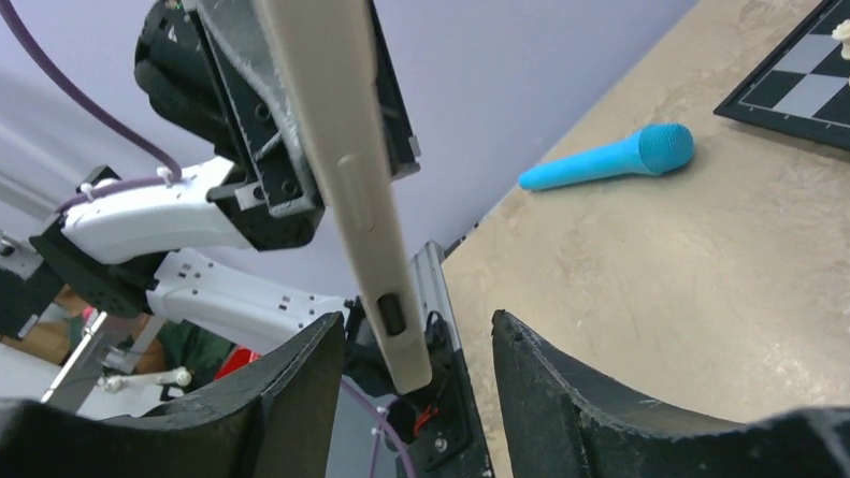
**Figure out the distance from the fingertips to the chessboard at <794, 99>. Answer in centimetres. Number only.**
40.4

